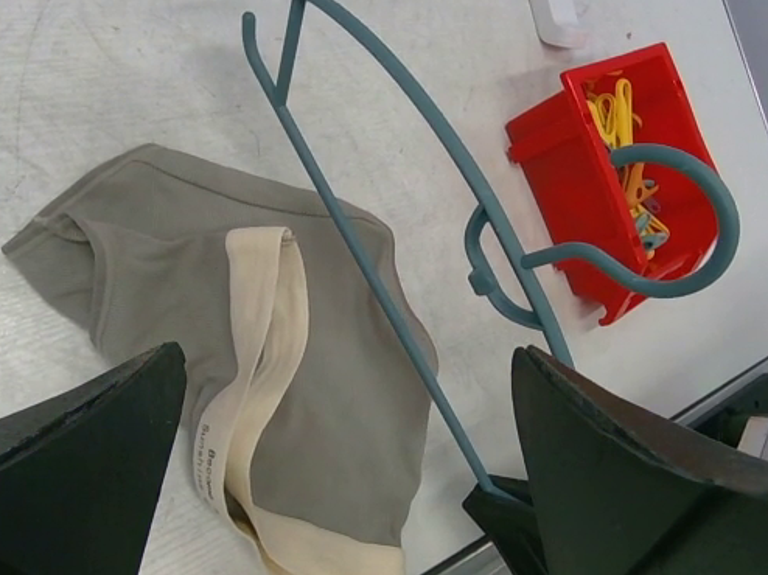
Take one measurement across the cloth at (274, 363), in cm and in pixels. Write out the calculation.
Actual span ≈ 27.0 cm
Opposite edges: (110, 162), (404, 523)
Span in pixels = √((404 − 110)² + (523 − 162)²) = 466 px
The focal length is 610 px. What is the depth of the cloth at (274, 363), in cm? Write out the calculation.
Depth = focal length × actual span ÷ span in pixels = 610 × 27.0 ÷ 466 = 35.3 cm
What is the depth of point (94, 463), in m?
0.101
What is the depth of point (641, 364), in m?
0.503
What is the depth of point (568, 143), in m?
0.424
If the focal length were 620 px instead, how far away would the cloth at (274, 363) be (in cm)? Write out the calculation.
Depth = focal length × actual span ÷ span in pixels = 620 × 27.0 ÷ 466 = 35.9 cm
